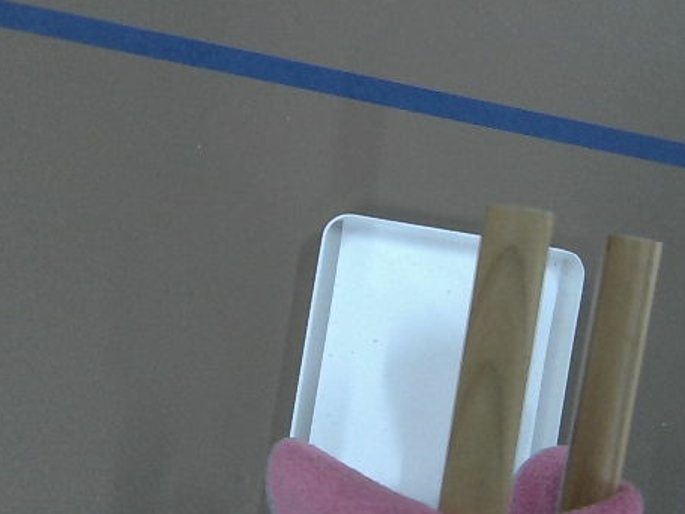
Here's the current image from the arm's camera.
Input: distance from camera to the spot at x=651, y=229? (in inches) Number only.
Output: 11.1
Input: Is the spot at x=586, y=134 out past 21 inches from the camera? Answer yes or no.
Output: no
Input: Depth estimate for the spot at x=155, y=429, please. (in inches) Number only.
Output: 10.7
